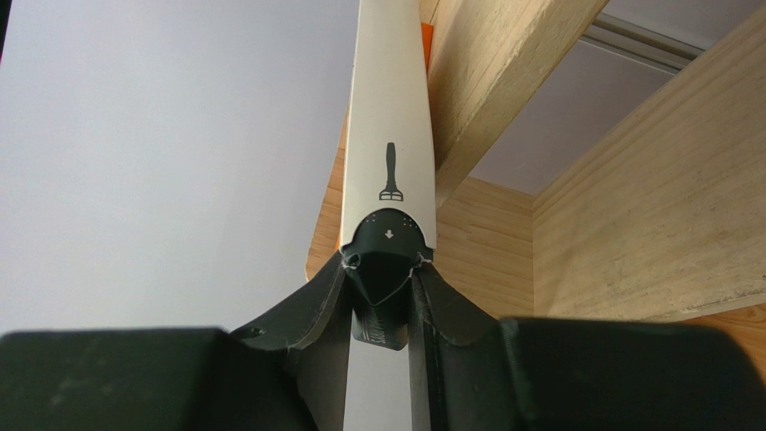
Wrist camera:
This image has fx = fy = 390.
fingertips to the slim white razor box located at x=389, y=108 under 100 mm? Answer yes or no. yes
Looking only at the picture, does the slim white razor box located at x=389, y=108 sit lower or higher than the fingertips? higher
